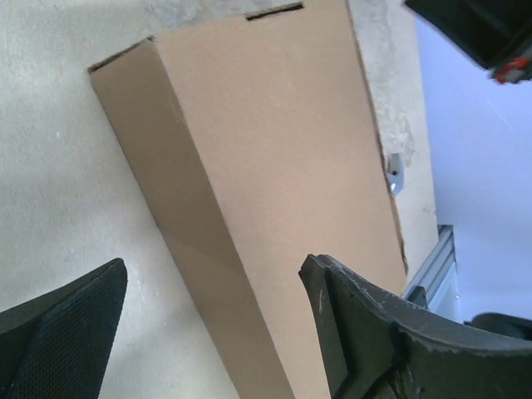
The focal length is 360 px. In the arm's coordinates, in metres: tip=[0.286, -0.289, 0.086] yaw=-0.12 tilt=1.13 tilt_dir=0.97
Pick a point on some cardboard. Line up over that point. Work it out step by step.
Cardboard: pixel (234, 99)
Where the gripper would land: (132, 253)
Gap right in the image ≈ 0.015 m
Gap up in the image ≈ 0.076 m
Image right, in the arm's axes = (cos(yaw), sin(yaw)) = (cos(-0.12), sin(-0.12)) = (0.993, -0.120)
Image up, in the arm's axes = (-sin(yaw), cos(yaw)) = (0.120, 0.993)
Move = gap right · image right + gap up · image up = 0.015 · (0.993, -0.120) + 0.076 · (0.120, 0.993) = (0.024, 0.074) m
Target = tip + move = (0.286, -0.289) + (0.024, 0.074) = (0.310, -0.215) m
Length of the move = √(0.024² + 0.074²) = 0.078 m
Lined up already (within 0.02 m)? 0.078 ≥ 0.02, so no
